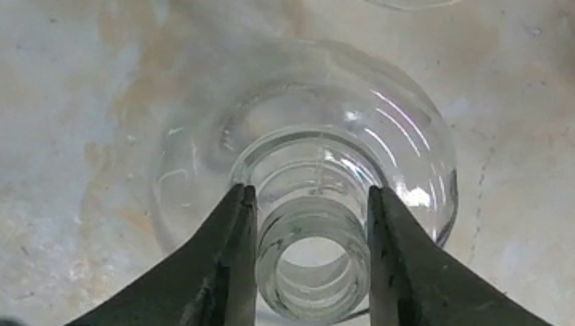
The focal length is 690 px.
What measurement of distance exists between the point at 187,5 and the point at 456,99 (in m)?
0.094

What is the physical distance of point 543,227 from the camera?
0.252 metres

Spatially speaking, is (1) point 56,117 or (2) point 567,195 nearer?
(1) point 56,117

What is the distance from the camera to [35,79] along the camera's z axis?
20.0 centimetres

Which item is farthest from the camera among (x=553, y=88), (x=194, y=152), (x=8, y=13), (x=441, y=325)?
(x=553, y=88)

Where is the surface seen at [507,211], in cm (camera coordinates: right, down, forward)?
(7.9, 1.7, 24.7)

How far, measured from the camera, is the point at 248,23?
8.19 inches

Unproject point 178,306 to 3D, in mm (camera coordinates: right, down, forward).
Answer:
(-13, 17, 85)

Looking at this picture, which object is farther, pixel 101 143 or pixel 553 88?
pixel 553 88

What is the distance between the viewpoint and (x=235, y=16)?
20.7 cm

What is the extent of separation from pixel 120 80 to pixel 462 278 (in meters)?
0.139

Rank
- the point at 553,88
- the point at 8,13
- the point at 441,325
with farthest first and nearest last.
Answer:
the point at 553,88
the point at 8,13
the point at 441,325

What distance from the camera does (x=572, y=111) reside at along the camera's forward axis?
24.1cm

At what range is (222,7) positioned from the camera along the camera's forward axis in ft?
0.673

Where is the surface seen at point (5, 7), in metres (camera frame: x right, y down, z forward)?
(-0.079, -0.044, 0.193)

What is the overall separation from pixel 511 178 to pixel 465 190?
0.018 metres

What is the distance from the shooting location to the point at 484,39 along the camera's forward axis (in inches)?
8.88

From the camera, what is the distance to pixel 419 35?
220 mm

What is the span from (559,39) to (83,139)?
0.525 ft

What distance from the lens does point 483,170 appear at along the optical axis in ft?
0.787

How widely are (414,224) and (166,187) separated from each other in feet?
0.376

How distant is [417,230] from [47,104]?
13.0cm

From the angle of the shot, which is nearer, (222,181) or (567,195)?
(222,181)
